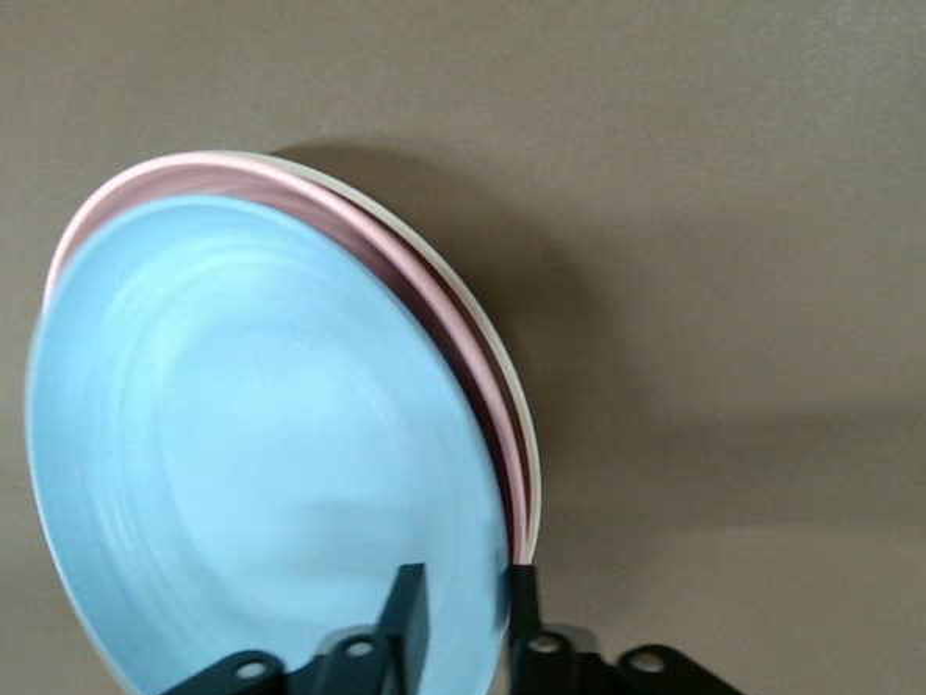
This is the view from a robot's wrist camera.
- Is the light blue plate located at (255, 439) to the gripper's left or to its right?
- left
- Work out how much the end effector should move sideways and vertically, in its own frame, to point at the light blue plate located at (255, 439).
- left 7.3 cm, up 3.4 cm
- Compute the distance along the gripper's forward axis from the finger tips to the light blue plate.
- 4.5 cm
